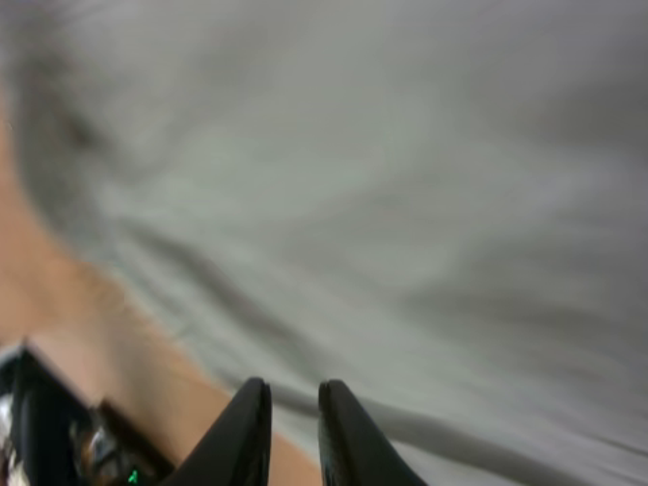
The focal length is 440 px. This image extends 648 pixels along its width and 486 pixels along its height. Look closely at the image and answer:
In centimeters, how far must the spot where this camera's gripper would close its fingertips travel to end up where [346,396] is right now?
1.8

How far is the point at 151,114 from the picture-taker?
10.78 inches

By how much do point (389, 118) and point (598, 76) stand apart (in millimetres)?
67

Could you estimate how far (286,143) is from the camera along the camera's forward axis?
8.07 inches

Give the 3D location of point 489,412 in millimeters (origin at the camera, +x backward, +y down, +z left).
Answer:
(-178, 67, -65)

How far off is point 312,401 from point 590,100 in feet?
0.654

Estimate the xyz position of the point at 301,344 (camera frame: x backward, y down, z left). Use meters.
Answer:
(-0.245, 0.057, 0.013)

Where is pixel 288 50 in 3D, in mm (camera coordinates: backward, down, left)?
(-188, -83, 16)

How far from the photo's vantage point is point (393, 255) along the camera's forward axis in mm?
185

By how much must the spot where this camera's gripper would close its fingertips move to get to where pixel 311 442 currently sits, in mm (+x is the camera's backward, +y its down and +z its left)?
(-170, 86, 1)

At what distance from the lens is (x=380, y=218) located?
18.4 cm

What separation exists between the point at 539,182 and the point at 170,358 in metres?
0.331

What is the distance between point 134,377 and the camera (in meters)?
0.459

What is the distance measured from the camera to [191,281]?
30.8 centimetres

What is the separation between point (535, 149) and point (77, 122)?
34.9 centimetres

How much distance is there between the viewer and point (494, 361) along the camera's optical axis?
17.0cm

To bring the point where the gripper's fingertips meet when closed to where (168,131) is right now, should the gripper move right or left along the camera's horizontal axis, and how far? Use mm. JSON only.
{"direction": "left", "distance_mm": 91}

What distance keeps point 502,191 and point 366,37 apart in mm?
74

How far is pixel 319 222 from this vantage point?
20.7 cm

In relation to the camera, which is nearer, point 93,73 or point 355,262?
point 355,262

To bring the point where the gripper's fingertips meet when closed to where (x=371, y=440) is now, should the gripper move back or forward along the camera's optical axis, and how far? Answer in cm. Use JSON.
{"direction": "back", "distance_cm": 2.9}

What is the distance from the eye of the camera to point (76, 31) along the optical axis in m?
0.306

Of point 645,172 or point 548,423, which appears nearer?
point 645,172

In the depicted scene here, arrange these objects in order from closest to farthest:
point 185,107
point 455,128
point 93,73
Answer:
point 455,128, point 185,107, point 93,73

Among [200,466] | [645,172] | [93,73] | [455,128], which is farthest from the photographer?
[93,73]

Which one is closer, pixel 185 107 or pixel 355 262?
pixel 355 262

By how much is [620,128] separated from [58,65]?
386mm
